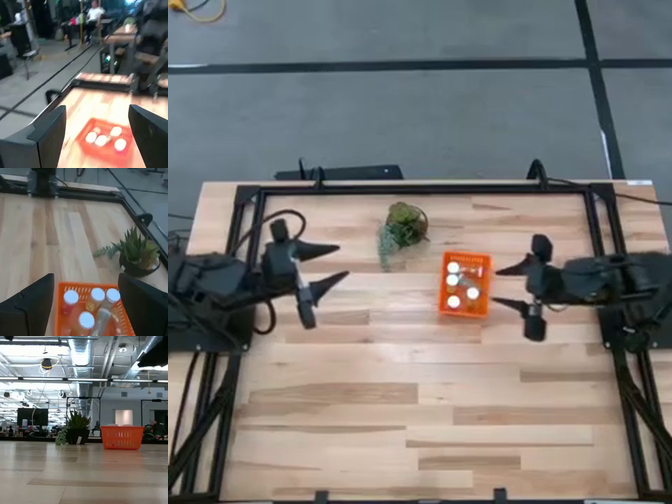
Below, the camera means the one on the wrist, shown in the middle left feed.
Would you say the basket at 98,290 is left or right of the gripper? right
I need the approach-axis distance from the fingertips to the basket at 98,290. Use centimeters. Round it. 15
